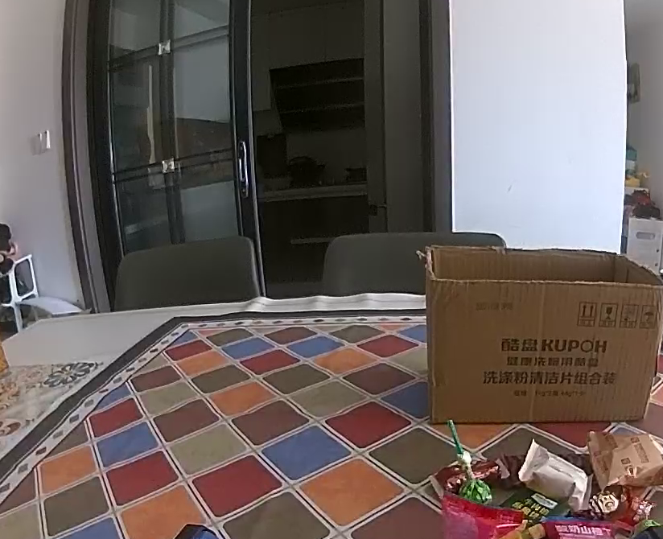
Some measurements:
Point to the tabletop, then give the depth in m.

(54, 332), 0.985 meters

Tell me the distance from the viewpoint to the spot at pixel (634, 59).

It's roughly 3.505 meters from the lens.

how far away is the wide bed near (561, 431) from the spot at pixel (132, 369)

There isn't a wide bed in this view.

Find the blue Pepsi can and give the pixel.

This image doesn't seem to have a blue Pepsi can in it.

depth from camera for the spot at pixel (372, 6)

It's 1.741 meters away.

